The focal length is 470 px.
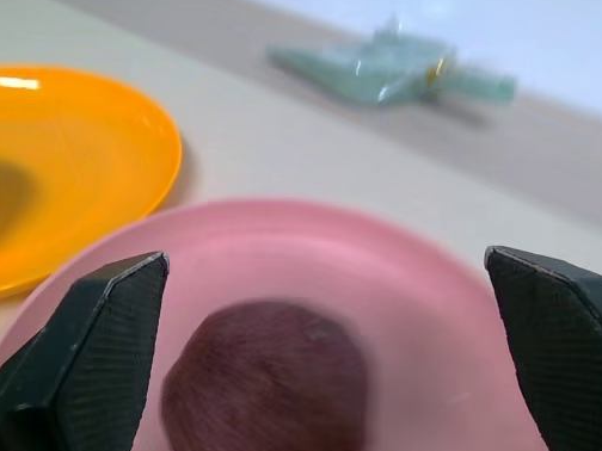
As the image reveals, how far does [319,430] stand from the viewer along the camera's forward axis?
0.139 m

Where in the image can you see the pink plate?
(464, 372)

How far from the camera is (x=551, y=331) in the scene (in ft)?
0.259

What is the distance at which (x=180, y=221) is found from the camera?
21.6cm

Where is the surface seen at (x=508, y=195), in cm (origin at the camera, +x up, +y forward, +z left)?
(1.9, 30.8, -13.2)

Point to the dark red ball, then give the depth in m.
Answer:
(263, 403), 0.142 m

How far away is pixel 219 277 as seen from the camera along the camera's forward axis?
0.203 meters

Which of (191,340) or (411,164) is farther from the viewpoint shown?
(411,164)

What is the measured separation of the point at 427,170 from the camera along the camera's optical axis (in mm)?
319

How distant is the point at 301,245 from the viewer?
226mm

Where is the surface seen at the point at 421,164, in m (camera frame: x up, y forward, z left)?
(0.041, 0.324, -0.081)

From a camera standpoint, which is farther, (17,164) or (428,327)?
(17,164)

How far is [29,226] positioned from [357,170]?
7.50 inches

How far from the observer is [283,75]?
40.8 cm

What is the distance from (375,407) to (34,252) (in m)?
0.159

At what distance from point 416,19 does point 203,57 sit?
0.231 m

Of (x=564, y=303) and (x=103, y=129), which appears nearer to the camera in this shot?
(x=564, y=303)

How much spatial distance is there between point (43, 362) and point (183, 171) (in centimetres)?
22.4

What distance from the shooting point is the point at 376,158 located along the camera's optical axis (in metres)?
0.322
